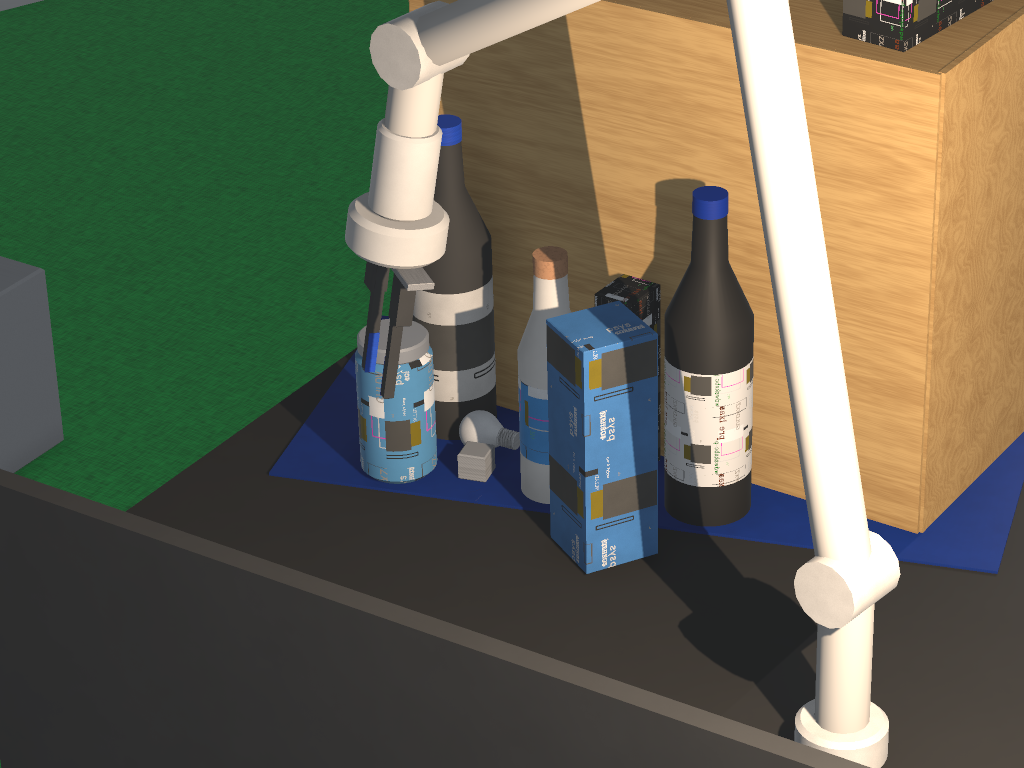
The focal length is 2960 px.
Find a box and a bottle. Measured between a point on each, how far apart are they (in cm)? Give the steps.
Box: at (603, 435), depth ≈ 244.8 cm
Bottle: at (708, 378), depth ≈ 249.6 cm
Gap across the image ≈ 10.2 cm
Depth gap = 249.6 - 244.8 = 4.8 cm
Total distance = √(gap across the image² + depth gap²) = √(10.2² + 4.8²) = 11.3 cm
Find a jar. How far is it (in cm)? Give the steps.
Position in the image: (400, 419)
Edge pixels: (357, 403), (434, 399)
Size in pixels = √((434 - 357)² + (403 - 399)²) = 77 px
True size ≈ 6.8 cm
Depth = focal length · true size / size in pixels = 2960 · 6.8 / 77 = 261.4 cm
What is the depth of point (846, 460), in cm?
214.7
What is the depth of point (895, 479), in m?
2.54
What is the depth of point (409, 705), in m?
2.25
